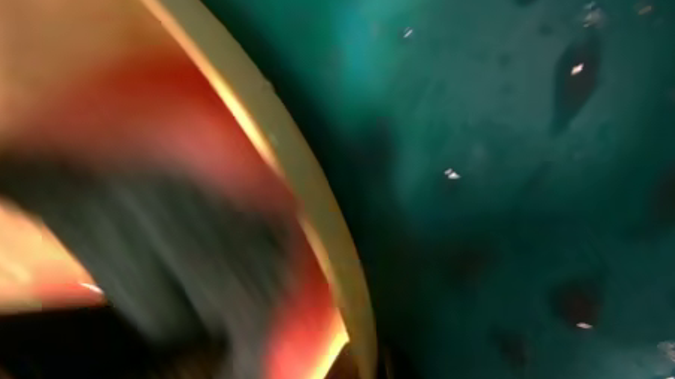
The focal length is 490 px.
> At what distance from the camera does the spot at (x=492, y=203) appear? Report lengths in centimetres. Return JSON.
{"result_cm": 7.6}
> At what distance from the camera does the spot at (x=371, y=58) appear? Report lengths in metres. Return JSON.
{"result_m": 0.078}
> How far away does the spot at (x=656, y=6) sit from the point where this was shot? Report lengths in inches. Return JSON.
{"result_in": 2.2}
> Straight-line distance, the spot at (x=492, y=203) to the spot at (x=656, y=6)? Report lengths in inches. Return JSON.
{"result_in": 1.4}
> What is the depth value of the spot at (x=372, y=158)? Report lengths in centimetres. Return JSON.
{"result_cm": 8.4}
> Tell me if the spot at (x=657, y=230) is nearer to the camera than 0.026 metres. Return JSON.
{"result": false}
